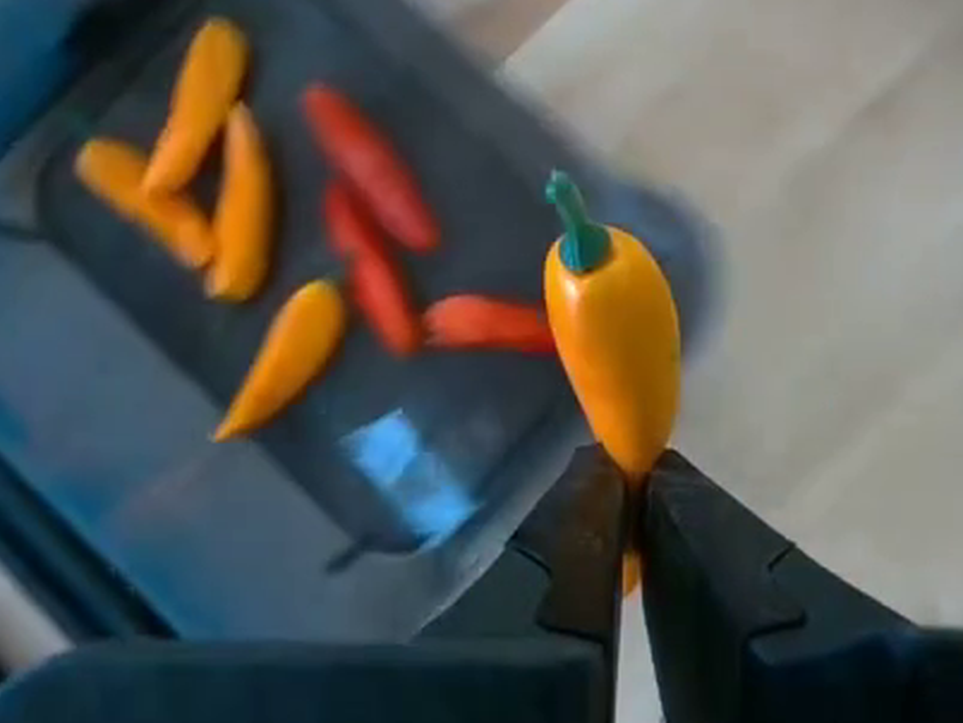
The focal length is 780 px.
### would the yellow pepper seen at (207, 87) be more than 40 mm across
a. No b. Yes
a

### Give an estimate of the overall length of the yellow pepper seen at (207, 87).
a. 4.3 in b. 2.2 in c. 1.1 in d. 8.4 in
b

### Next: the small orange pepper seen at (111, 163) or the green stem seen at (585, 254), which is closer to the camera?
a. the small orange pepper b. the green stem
b

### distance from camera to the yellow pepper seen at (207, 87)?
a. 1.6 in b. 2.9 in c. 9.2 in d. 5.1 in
c

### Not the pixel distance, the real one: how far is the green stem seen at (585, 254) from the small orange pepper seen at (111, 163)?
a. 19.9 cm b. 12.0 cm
a

